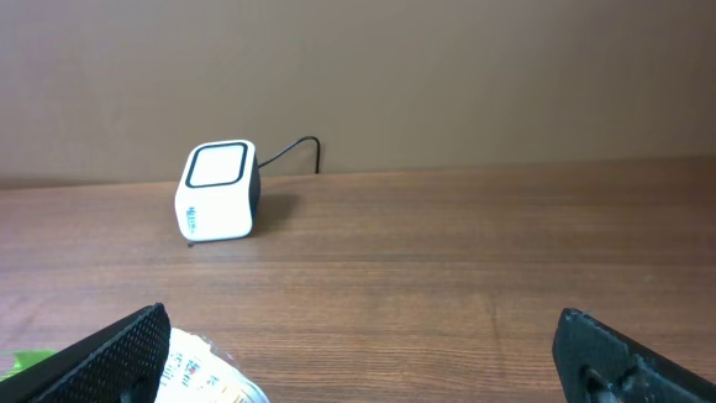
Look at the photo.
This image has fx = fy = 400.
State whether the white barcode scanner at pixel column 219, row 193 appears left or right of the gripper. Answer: To grasp the white barcode scanner at pixel column 219, row 193, the jaws have to slide left.
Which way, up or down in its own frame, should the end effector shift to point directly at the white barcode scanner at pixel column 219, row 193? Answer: To aim directly at the white barcode scanner at pixel column 219, row 193, the end effector must shift, in its own frame, down.
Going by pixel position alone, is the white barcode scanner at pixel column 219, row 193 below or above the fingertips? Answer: In the image, the white barcode scanner at pixel column 219, row 193 is above the fingertips.
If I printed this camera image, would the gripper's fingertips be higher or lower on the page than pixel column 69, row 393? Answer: The gripper's fingertips are higher in the camera image.
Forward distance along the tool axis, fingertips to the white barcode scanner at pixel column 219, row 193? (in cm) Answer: Projected onto the approach axis, the distance from the fingertips to the white barcode scanner at pixel column 219, row 193 comes to 34.9 cm.
